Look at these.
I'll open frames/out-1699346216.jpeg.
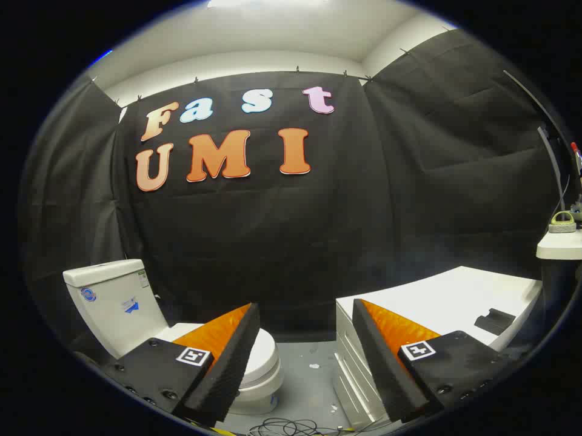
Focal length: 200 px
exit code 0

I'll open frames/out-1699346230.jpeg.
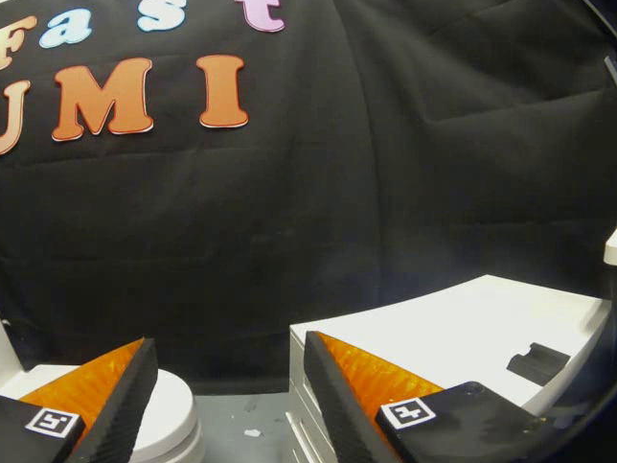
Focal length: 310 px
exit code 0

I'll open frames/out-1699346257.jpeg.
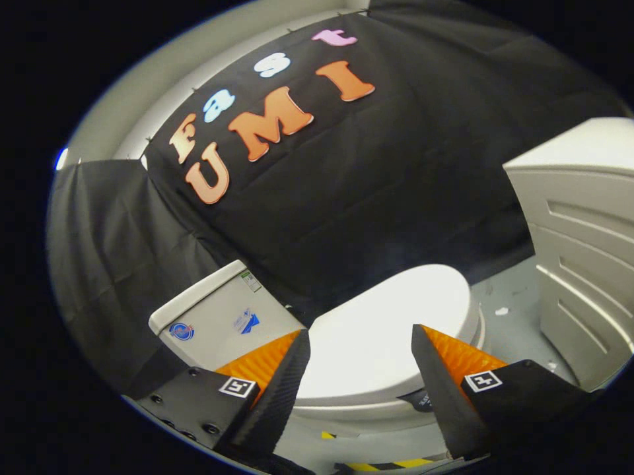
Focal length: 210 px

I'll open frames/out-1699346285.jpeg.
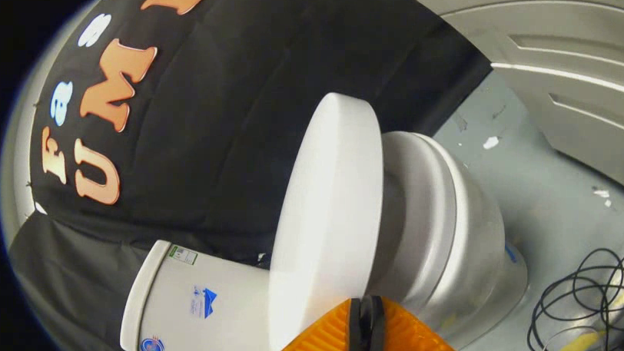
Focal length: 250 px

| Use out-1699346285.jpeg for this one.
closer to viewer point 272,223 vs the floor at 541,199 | The floor at 541,199. |
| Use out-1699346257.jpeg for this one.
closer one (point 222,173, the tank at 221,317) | The tank at 221,317. |
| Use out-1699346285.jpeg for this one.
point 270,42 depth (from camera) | 0.862 metres. |
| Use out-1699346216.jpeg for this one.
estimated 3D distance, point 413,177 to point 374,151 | 0.353 metres. |
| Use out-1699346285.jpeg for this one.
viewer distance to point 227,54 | 0.851 metres. |
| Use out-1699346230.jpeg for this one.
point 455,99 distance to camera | 0.901 metres. |
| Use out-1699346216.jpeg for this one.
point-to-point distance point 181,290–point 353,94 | 2.183 metres. |
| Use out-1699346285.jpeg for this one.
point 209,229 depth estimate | 1.260 metres. |
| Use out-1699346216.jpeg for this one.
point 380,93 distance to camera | 1.085 metres. |
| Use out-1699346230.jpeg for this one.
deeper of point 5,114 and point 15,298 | Point 15,298. |
